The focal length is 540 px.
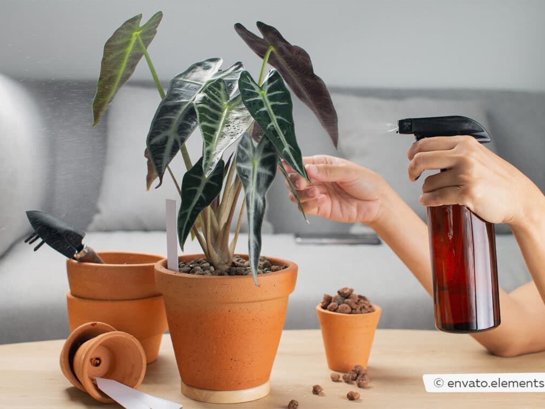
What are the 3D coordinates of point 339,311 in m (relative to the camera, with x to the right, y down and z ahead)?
(0.09, 0.14, 0.70)

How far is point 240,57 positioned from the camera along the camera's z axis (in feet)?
4.09

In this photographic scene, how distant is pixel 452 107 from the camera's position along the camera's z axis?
152 cm

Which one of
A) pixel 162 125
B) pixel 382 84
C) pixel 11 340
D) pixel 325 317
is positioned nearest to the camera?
pixel 162 125

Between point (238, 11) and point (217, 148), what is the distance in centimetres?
83

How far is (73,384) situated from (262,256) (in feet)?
0.87

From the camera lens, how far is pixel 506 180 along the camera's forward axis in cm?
65

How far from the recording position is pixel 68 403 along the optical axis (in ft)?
1.93

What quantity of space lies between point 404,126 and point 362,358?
30cm

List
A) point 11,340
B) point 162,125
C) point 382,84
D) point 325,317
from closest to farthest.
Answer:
point 162,125
point 325,317
point 11,340
point 382,84

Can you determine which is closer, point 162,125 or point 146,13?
point 162,125

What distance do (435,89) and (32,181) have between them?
1.06m

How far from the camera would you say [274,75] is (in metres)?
0.59

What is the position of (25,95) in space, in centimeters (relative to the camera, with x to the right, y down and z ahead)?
(-55, -24, 120)

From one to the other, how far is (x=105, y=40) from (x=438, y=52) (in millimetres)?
866

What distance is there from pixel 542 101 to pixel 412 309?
0.76m

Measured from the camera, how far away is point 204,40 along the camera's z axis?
48.3 inches

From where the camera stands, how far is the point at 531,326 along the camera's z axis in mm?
763

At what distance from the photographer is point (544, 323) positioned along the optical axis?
78cm

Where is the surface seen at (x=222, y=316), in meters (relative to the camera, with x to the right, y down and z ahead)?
(-0.05, 0.12, 0.58)

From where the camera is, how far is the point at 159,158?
551 mm

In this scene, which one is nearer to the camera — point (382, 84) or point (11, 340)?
point (11, 340)

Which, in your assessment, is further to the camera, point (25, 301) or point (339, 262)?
point (339, 262)
